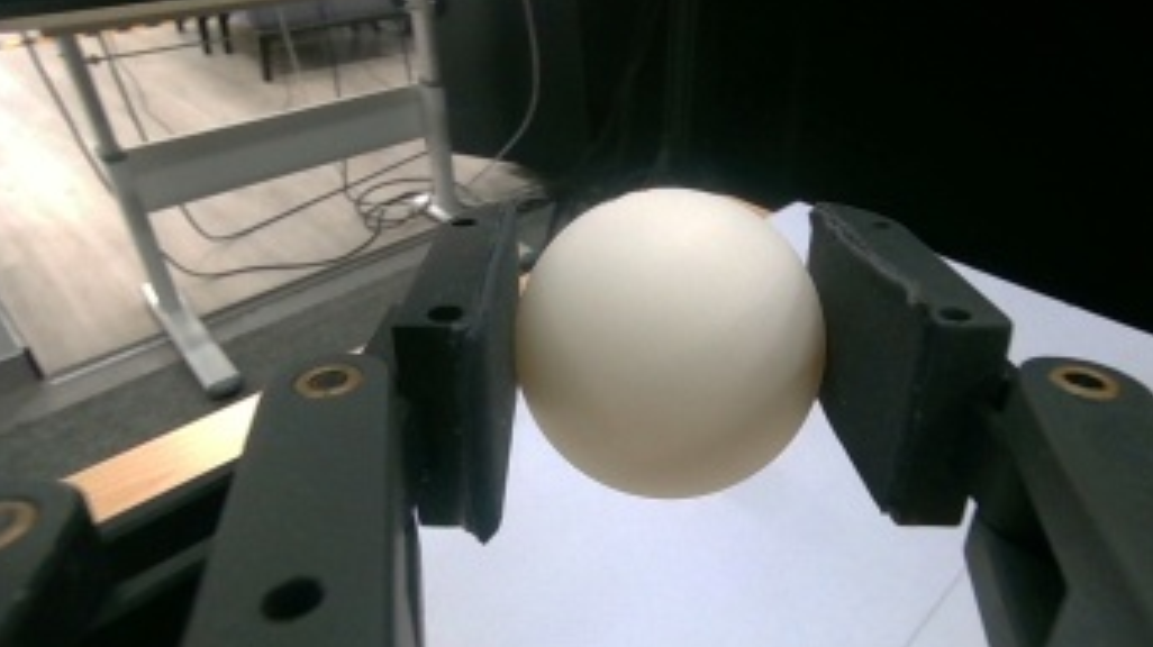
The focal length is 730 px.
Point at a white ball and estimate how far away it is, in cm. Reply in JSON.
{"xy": [669, 308], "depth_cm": 10.0}
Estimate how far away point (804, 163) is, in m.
1.533
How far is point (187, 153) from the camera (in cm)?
157.8
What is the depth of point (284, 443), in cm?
6.7
